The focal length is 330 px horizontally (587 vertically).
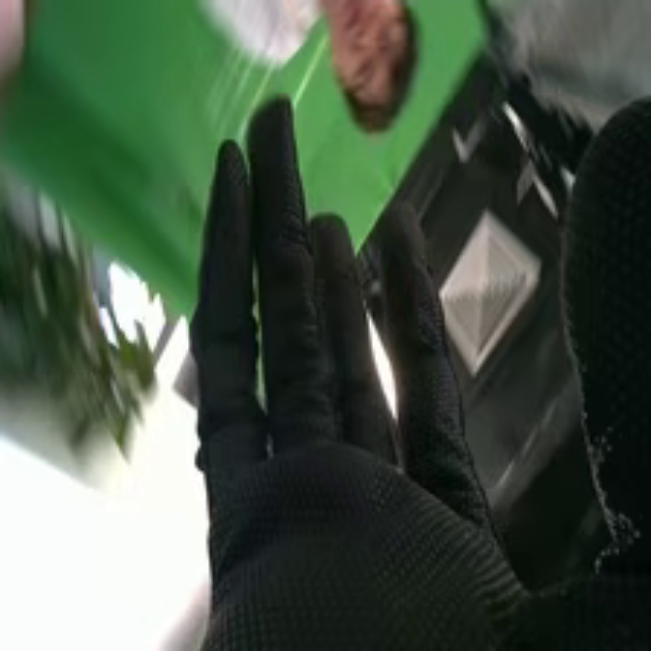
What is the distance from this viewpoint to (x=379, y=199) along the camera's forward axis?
53.86 inches

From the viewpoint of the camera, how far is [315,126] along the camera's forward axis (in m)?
1.188

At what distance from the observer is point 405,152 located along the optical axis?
1.348 m

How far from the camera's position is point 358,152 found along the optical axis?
4.192ft

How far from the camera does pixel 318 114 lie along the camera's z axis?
1.179 m

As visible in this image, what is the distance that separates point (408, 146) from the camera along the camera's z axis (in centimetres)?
134.2

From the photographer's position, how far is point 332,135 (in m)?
1.220

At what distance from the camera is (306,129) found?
1183 mm
